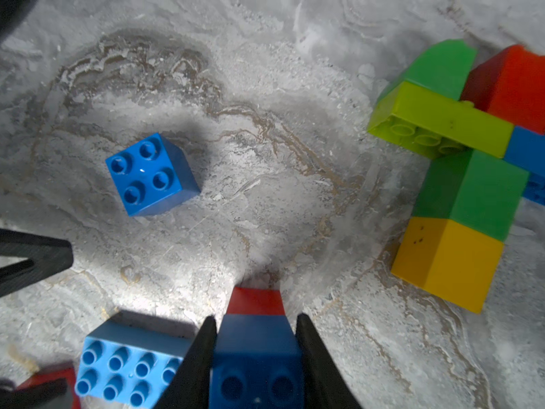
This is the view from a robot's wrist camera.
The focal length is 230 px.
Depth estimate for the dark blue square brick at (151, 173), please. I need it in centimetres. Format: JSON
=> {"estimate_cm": 11.6}
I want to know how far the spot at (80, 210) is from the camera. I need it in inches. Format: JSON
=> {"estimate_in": 5.9}
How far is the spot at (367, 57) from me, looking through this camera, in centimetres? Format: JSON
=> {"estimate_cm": 16.2}
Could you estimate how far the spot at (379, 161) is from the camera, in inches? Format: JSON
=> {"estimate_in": 6.4}
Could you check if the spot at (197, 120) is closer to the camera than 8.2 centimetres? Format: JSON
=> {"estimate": false}
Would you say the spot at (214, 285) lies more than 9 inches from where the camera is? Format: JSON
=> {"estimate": false}
